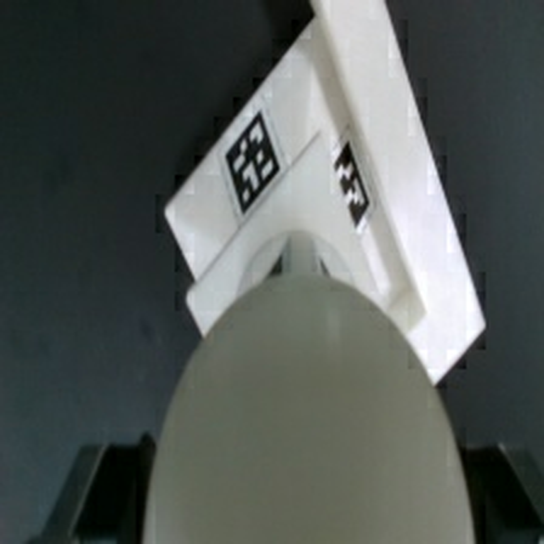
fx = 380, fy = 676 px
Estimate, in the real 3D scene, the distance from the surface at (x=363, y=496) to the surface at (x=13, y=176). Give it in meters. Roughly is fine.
0.19 meters

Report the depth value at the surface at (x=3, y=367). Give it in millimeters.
202 millimeters

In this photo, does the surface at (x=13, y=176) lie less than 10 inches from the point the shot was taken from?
yes

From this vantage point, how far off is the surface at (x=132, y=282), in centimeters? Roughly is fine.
19 centimeters

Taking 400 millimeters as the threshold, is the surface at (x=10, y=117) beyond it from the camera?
no

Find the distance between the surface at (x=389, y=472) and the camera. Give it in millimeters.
64 millimeters

